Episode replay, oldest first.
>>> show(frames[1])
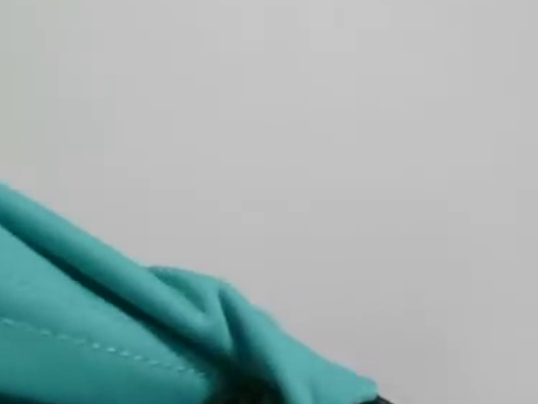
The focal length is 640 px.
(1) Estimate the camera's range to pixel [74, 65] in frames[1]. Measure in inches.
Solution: 14 inches.
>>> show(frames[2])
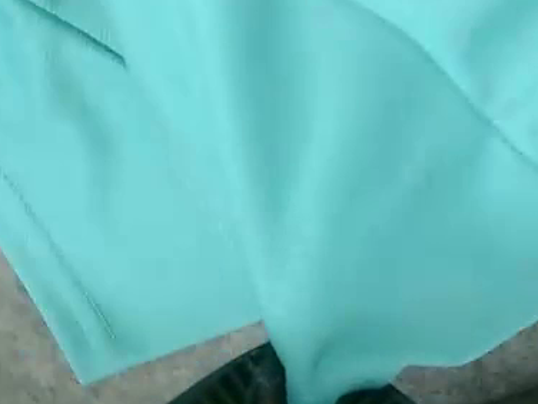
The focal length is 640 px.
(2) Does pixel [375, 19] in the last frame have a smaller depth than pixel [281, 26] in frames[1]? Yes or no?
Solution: Yes.
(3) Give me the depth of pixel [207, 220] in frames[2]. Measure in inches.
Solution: 8 inches.
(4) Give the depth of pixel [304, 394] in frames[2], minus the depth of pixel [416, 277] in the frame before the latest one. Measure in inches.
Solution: -9 inches.
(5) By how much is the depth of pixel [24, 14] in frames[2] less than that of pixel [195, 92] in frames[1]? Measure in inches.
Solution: 7 inches.
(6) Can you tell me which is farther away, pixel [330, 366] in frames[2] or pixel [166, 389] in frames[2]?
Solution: Pixel [166, 389] in frames[2].
